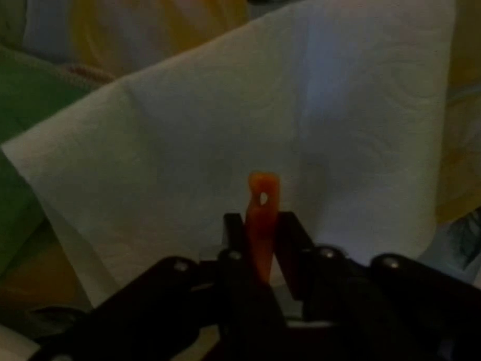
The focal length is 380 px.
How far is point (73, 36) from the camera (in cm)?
15.1
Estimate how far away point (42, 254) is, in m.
0.200
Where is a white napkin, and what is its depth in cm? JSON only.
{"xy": [305, 98], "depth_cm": 16.0}
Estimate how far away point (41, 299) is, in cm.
21.9
